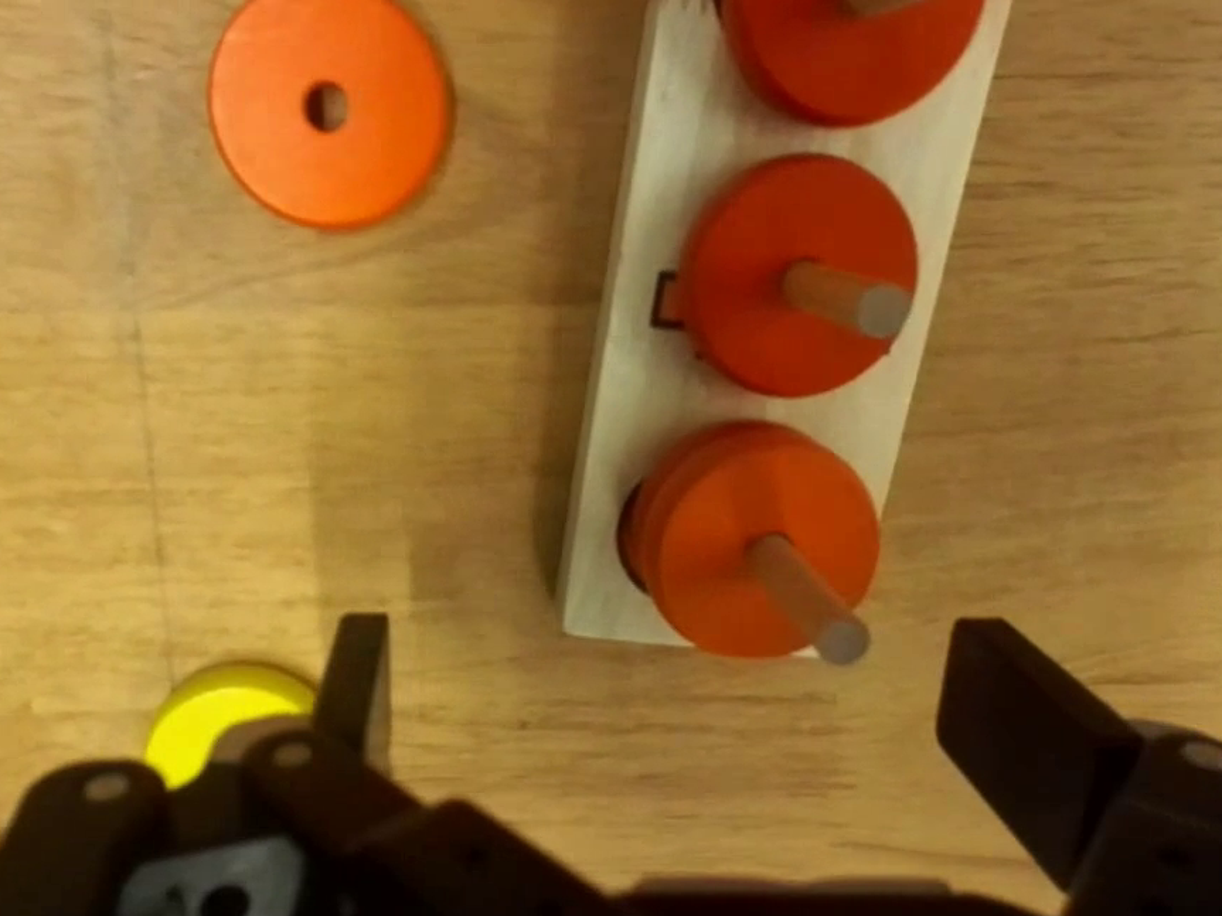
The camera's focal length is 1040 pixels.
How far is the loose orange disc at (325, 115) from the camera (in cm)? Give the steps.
Real size ≈ 3.8 cm
Edge pixels: (208, 115), (453, 115)
Size in pixels = 453 - 208 = 245 px
Distance from the camera = focal length · real size / size in pixels = 1040 · 3.8 / 245 = 16.1 cm
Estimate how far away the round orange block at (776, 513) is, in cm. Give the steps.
Real size ≈ 3.7 cm
Edge pixels: (660, 612), (841, 459)
Size in pixels = √((841 - 660)² + (612 - 459)²) = 237 px
Distance from the camera = focal length · real size / size in pixels = 1040 · 3.7 / 237 = 16.2 cm
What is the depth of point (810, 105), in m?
0.15
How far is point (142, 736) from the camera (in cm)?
20.7
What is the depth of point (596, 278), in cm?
18.3
